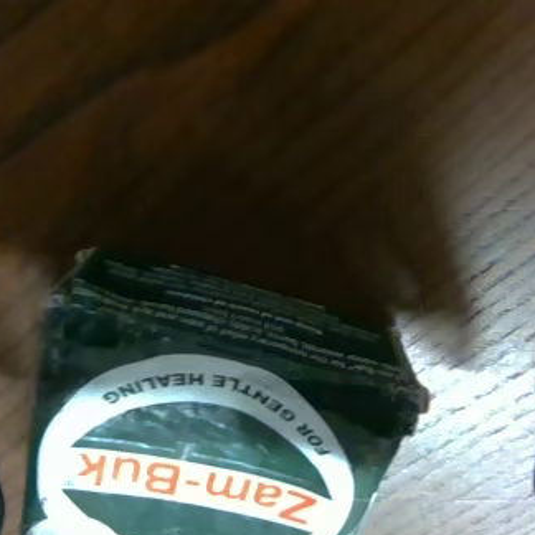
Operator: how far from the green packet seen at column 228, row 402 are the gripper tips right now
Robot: Approximately 19 mm.
